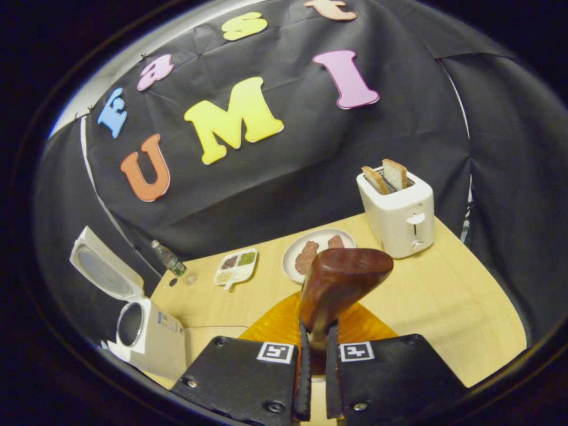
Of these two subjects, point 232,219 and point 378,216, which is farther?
point 232,219

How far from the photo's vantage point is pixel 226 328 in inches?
15.33

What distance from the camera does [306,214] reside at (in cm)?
76.1

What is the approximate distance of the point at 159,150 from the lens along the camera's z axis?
26.83 inches

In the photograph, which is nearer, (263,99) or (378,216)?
(378,216)

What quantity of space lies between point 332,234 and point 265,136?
1.515 ft

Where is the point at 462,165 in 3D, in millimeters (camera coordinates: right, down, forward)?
(771, -249, 532)

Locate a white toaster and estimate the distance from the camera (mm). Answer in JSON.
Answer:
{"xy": [400, 207], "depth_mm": 290}

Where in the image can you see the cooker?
(145, 332)

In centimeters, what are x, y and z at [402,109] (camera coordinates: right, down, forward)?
(41.9, -44.9, 50.5)

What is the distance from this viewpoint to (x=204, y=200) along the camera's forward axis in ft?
2.529

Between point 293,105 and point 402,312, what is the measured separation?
0.752m

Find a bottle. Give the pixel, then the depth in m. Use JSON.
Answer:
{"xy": [169, 257], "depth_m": 0.571}

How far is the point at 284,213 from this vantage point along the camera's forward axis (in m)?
0.770

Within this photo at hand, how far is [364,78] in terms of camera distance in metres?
0.482

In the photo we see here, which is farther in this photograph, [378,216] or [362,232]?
[362,232]

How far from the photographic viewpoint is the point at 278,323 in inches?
3.71

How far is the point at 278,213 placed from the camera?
771 millimetres

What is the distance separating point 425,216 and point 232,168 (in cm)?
66.5

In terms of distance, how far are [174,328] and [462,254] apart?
0.745m
